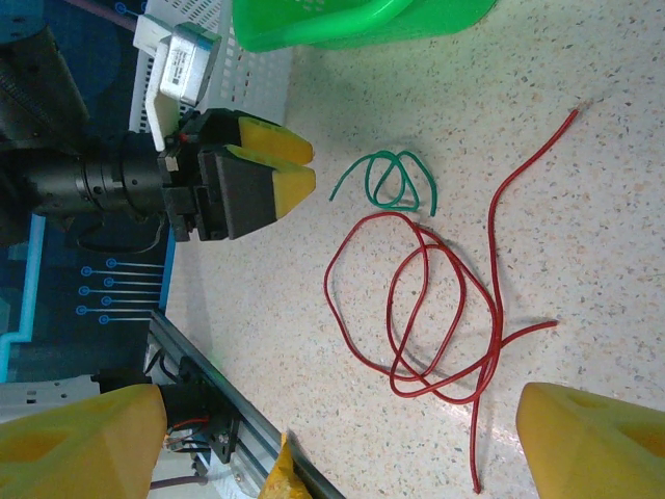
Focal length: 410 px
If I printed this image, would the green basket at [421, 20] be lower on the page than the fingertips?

no

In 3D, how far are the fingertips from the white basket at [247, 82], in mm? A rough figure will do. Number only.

403

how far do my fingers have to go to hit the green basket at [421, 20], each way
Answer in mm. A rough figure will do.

53 right, 92 up, 230 forward

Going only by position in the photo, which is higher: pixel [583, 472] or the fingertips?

the fingertips

